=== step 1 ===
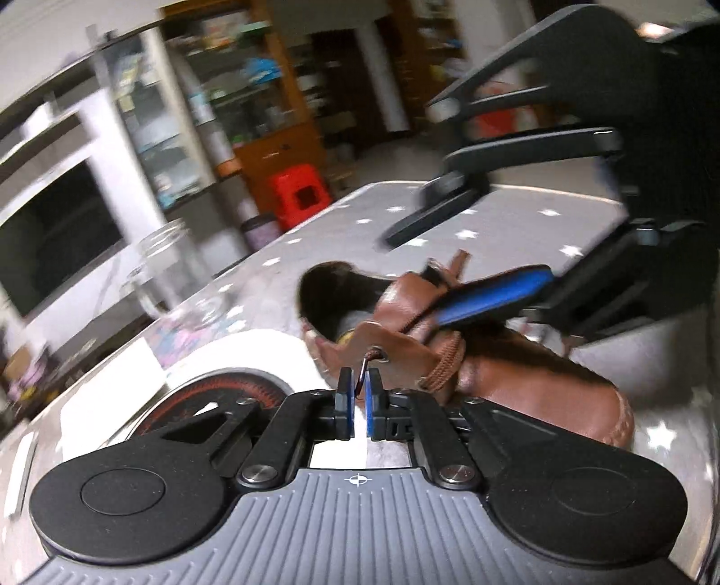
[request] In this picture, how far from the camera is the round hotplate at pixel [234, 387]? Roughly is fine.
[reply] 31 cm
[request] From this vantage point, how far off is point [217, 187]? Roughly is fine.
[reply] 185 cm
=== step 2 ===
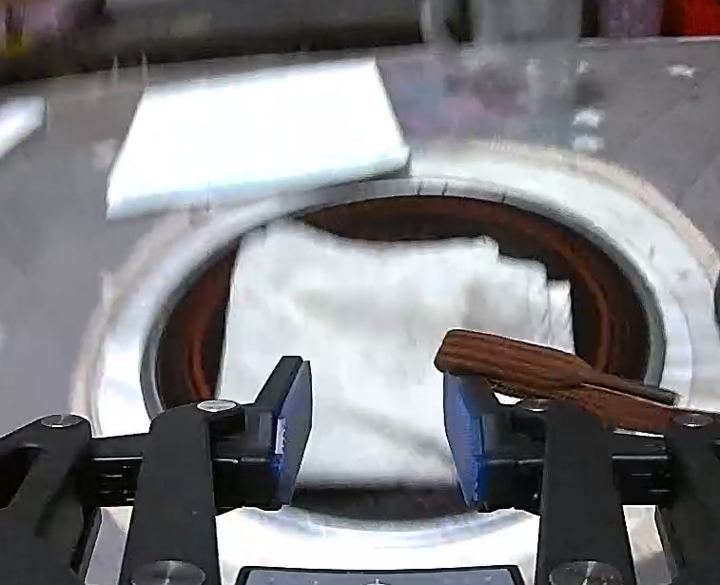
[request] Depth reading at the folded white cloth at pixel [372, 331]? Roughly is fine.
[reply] 31 cm
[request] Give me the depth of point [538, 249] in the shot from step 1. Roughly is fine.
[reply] 33 cm
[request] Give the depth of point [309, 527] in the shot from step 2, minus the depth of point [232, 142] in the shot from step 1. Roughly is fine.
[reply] -190 cm
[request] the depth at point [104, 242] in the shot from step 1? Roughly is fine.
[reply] 170 cm
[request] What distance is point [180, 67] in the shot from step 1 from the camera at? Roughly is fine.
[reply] 159 cm
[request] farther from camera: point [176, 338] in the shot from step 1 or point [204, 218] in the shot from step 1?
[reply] Point [204, 218] in the shot from step 1
